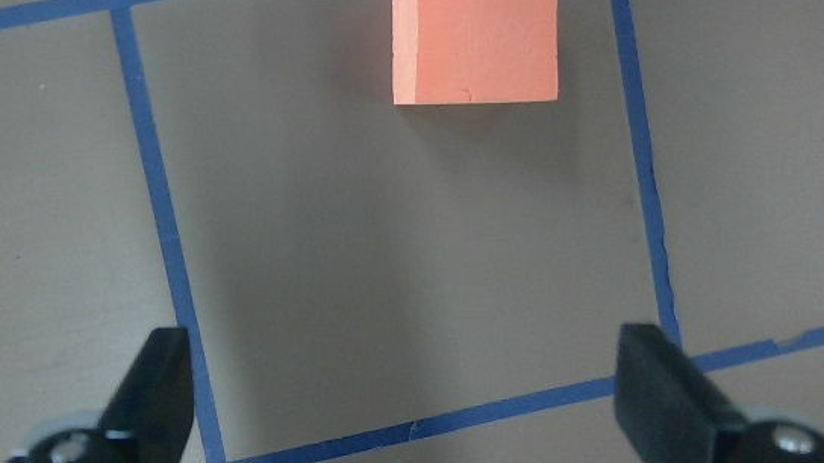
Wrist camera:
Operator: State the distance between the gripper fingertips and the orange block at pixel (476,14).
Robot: Around 178 mm, I'd say.
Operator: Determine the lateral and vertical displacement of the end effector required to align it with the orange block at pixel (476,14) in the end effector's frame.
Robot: Move the gripper 37 mm to the right and 74 mm up.
